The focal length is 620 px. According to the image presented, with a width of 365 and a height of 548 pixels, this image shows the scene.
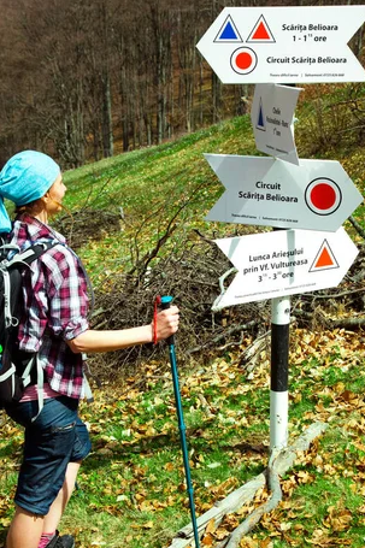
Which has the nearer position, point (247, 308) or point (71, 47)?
point (247, 308)

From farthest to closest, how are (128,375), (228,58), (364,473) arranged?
(128,375) → (364,473) → (228,58)

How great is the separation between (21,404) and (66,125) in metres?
40.6

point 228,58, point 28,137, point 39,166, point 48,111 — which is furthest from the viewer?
point 28,137

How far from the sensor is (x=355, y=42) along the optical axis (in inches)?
1369

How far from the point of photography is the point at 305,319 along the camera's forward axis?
6.29 meters

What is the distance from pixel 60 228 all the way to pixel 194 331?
678cm

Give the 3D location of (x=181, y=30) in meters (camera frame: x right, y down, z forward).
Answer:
(-0.10, -17.99, 46.67)

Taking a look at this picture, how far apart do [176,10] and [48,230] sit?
45317 millimetres

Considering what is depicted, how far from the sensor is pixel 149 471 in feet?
14.9

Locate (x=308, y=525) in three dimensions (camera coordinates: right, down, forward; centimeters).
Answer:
(73, 146, 360)

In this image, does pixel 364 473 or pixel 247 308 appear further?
pixel 247 308

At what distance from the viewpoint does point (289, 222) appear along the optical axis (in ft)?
11.5

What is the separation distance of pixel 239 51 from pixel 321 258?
123 cm

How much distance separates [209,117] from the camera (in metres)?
48.2

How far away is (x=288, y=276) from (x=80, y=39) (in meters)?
41.0

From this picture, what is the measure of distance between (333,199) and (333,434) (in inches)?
73.8

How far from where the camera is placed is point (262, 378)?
18.4 ft

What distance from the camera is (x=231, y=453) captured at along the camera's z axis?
4.54m

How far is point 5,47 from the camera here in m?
46.4

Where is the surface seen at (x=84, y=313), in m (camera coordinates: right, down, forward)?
(-0.45, 0.18, 2.86)

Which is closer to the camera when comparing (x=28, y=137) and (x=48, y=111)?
(x=48, y=111)

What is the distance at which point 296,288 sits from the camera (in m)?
3.64
